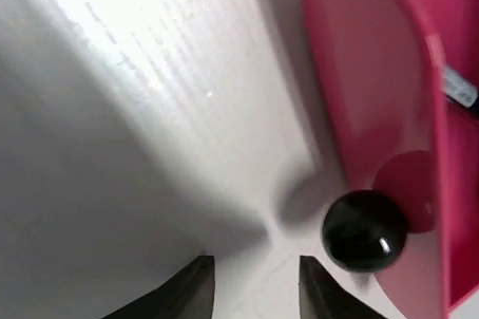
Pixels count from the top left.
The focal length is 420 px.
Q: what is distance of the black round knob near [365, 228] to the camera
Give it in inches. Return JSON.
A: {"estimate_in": 5.4}
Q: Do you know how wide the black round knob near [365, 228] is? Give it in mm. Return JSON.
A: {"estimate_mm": 28}
